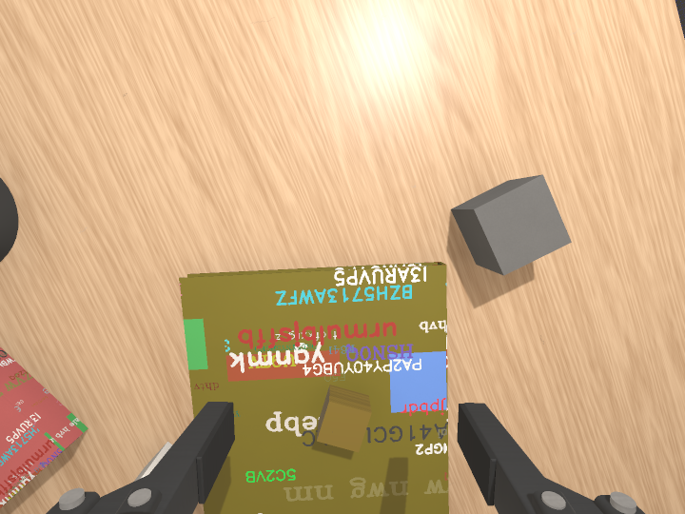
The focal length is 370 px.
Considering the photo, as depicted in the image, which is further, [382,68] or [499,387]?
[499,387]

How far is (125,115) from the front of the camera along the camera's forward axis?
203 millimetres

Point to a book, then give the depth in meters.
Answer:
(293, 368), 0.211 meters

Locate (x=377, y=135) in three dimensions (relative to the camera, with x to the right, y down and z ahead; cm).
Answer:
(2.0, -6.9, 20.7)

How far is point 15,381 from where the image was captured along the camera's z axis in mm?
212

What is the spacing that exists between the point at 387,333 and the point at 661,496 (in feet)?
0.714

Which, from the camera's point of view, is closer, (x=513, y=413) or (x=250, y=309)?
(x=250, y=309)

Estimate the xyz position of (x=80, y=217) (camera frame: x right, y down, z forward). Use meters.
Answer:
(-0.151, -0.023, 0.210)

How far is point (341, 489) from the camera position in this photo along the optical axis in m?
0.221

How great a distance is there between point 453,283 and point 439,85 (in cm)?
11.3

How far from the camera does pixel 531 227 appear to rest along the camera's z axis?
0.584 ft

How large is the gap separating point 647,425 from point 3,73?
434 millimetres

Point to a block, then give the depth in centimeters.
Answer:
(343, 418), 19.5 centimeters

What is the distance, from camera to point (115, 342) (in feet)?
0.722

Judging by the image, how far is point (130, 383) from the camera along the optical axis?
0.224m

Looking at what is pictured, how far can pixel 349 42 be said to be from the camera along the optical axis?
0.200 metres

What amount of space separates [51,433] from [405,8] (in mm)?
309

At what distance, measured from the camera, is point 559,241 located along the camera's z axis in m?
0.179
